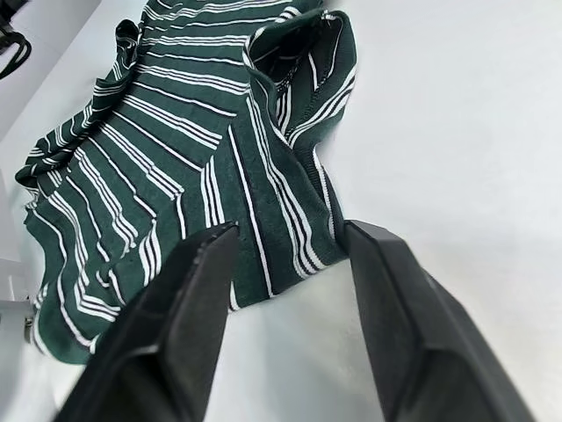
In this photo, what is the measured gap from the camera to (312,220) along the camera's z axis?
0.115 m

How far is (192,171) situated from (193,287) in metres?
0.135

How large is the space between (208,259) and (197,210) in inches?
3.72

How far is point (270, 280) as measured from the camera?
0.121 metres

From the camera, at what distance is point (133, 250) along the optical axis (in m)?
0.187

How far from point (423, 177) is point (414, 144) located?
0.052 ft

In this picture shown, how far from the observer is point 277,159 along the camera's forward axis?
0.427ft

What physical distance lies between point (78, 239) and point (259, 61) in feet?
0.718

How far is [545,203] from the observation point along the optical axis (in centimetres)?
8.6

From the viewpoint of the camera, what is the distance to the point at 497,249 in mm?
88

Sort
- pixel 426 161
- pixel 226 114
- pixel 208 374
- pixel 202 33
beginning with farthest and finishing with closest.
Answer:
pixel 202 33 > pixel 226 114 > pixel 426 161 > pixel 208 374

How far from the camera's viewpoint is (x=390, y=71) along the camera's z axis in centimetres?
13.0

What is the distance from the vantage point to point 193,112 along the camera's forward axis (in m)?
0.213

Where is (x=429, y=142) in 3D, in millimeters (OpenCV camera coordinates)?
(61, -34, 110)

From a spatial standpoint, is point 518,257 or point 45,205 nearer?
point 518,257

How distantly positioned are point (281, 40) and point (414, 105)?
0.083 metres

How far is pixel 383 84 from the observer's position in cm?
12.9

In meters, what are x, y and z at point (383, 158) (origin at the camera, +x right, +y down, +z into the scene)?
(0.044, -0.029, 0.116)

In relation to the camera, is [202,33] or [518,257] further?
[202,33]

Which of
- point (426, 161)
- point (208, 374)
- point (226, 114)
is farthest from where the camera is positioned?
point (226, 114)

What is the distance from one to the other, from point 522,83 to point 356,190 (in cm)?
7.4

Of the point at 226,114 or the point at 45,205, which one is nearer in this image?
the point at 226,114

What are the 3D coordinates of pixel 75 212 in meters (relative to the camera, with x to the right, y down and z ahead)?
(-0.207, -0.012, 0.267)
